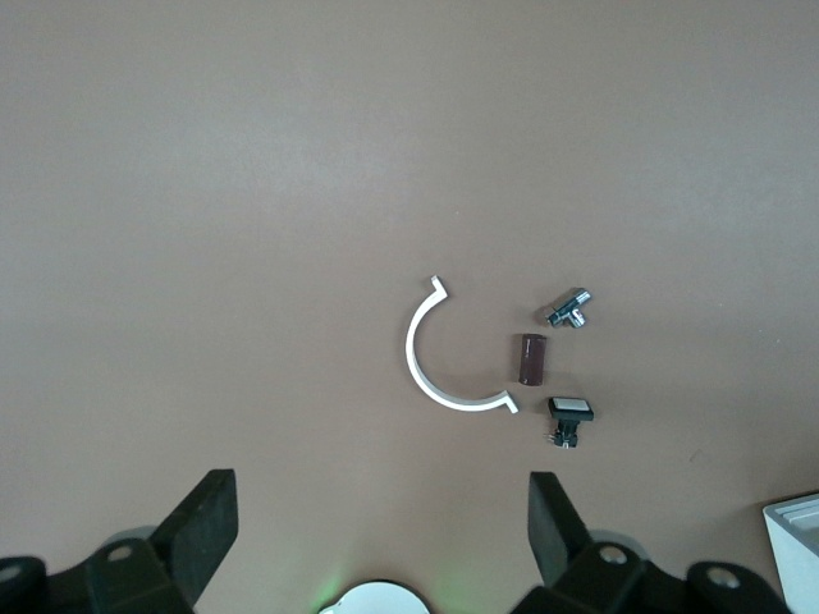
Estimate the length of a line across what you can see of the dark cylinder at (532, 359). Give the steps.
True size ≈ 6.4 cm
Edge pixels: (530, 385), (534, 334)
Size in the image = √((534 − 530)² + (385 − 334)²) = 51 px
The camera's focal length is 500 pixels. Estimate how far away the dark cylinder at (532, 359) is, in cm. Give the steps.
Depth = focal length × true size ÷ size in the image = 500 × 6.4 ÷ 51 = 62.7 cm
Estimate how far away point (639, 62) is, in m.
0.566
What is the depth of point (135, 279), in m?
0.656
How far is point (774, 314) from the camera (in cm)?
60.3
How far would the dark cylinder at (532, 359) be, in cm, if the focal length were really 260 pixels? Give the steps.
Depth = focal length × true size ÷ size in the image = 260 × 6.4 ÷ 51 = 32.6 cm
